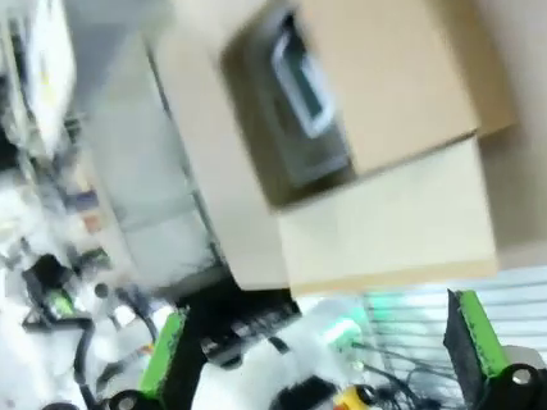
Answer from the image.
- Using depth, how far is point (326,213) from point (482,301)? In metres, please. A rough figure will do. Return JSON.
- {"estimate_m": 0.34}
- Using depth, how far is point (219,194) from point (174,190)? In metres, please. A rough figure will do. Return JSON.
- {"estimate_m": 2.08}
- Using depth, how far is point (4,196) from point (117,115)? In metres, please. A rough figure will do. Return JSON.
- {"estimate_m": 2.05}
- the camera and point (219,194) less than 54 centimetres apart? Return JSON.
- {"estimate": false}
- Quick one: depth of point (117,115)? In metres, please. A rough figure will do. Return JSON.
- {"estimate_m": 3.53}
